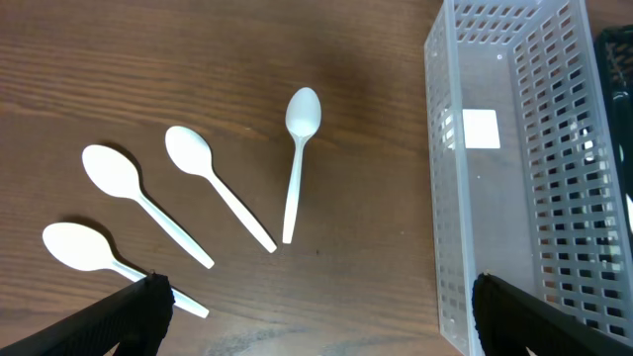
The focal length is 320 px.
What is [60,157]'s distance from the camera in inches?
12.77

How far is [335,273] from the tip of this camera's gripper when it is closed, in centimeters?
22.9

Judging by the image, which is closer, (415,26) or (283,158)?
(283,158)

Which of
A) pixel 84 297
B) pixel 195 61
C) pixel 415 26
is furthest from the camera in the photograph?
pixel 415 26

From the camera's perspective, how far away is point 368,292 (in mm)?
314

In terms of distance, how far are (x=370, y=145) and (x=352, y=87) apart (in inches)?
2.75

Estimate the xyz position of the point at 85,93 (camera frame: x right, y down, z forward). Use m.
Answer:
(-0.250, -0.091, 0.340)

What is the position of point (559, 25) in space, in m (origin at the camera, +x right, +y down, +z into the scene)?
(0.230, -0.147, 0.303)

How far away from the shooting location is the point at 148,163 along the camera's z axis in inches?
12.91

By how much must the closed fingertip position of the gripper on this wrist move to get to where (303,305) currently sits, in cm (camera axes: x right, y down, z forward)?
(-1.4, 8.8, 21.3)

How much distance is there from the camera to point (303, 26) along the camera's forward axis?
37.0 centimetres

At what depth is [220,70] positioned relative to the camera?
0.354 metres

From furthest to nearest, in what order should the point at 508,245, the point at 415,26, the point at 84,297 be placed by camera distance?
the point at 415,26 → the point at 508,245 → the point at 84,297

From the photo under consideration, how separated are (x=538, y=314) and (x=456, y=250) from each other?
213 mm

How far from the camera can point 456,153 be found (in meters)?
0.261

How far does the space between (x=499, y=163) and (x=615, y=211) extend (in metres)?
0.112

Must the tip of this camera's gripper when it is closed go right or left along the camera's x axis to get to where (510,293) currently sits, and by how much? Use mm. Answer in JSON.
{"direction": "right", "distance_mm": 48}

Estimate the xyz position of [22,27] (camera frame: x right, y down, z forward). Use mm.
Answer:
(-327, -167, 352)

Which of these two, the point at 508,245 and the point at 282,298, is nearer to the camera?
the point at 282,298

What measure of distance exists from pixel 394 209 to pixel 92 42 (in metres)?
0.377

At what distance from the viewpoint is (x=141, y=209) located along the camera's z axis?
318mm

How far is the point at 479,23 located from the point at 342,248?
278mm

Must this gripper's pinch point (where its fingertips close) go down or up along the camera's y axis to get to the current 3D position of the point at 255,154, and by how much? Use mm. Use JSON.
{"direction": "up", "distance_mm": 59}

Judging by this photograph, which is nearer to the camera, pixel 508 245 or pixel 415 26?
pixel 508 245

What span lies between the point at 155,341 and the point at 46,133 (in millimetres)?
350

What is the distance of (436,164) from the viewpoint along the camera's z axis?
323 mm

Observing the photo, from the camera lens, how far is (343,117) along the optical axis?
350mm
